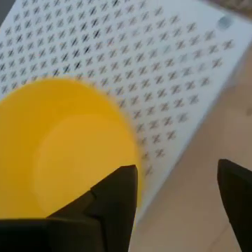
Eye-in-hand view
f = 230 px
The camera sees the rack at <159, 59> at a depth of 17.6 cm.
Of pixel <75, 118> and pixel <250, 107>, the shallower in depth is pixel <75, 118>.
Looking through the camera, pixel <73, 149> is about 18.6 cm away.
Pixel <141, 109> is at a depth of 17.6 cm.
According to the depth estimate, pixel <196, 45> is 16.8 cm from the camera.
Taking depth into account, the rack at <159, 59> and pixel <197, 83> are 3.6 cm apart.
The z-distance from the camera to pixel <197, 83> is 16.4 cm.
